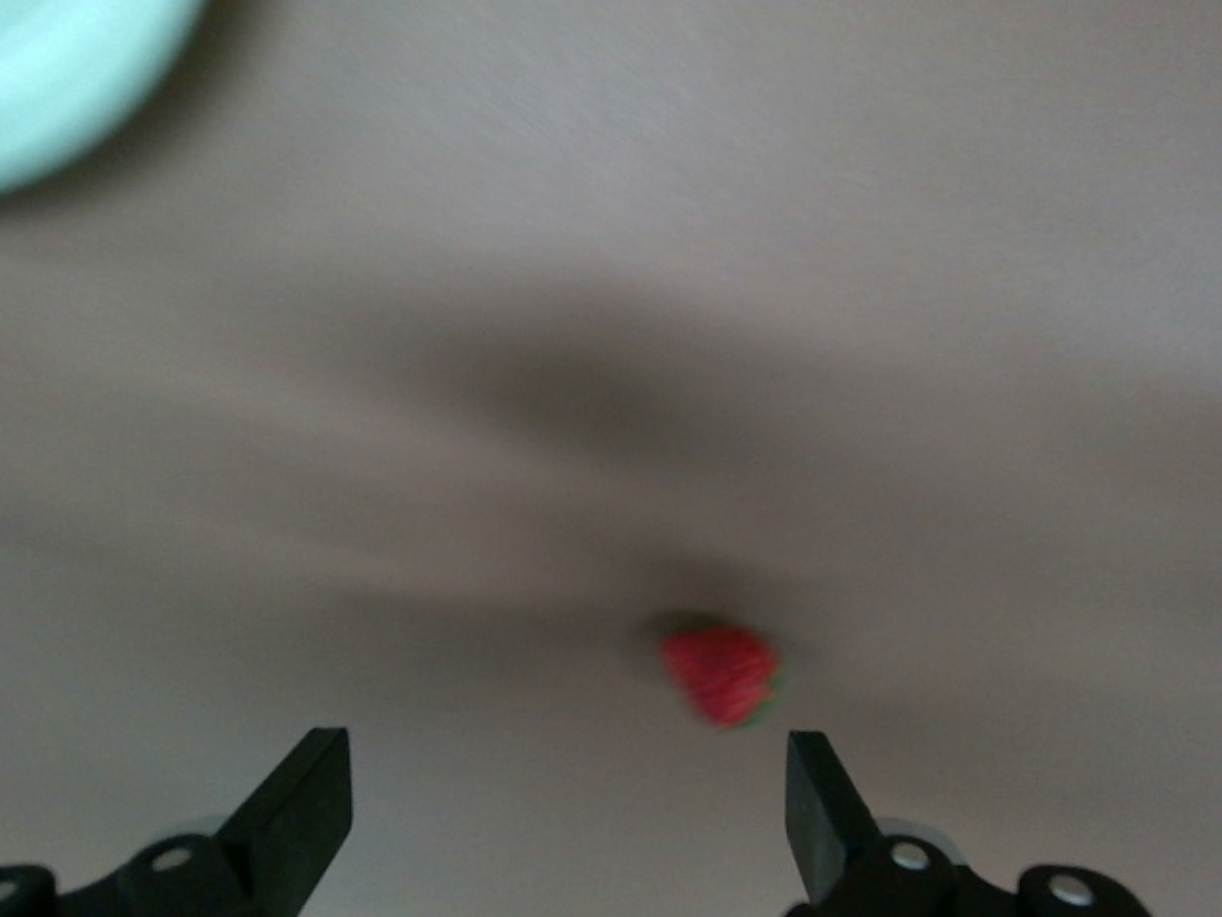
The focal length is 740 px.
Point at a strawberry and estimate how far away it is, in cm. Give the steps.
Location: (722, 663)
Endpoints: (686, 631), (760, 705)
Apparent span = sqrt((760 - 686)^2 + (705 - 631)^2) = 105 px
Real span: about 3.5 cm
Depth = focal length * real span / apparent span = 740 * 3.5 / 105 = 24.7 cm
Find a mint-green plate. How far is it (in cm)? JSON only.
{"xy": [83, 62], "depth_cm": 16.8}
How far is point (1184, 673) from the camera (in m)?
0.27
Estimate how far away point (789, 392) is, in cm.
22.2
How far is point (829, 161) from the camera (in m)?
0.20
